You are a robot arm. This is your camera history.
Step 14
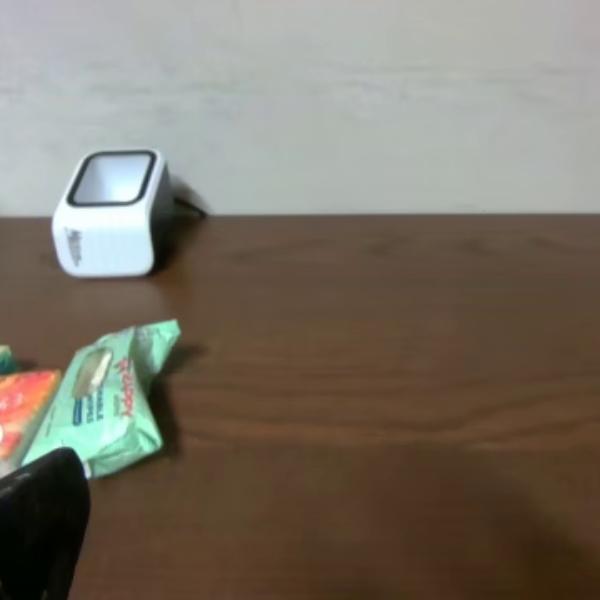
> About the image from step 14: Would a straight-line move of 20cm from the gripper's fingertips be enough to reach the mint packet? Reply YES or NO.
NO
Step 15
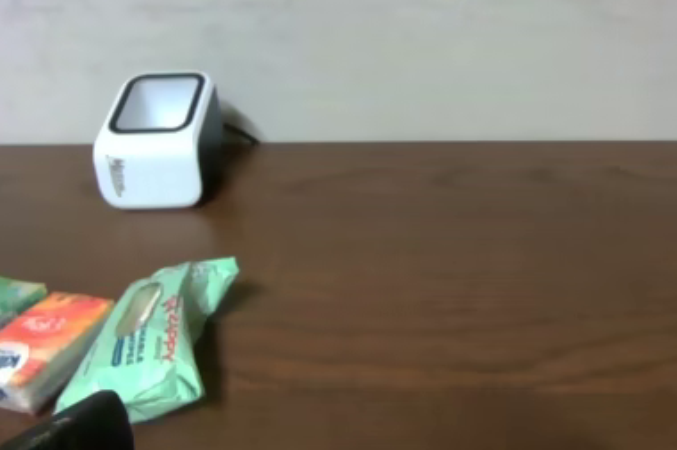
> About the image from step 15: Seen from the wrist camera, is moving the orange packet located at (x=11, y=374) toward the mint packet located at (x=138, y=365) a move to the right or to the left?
right
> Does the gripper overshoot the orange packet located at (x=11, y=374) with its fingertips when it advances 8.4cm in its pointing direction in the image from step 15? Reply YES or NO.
NO
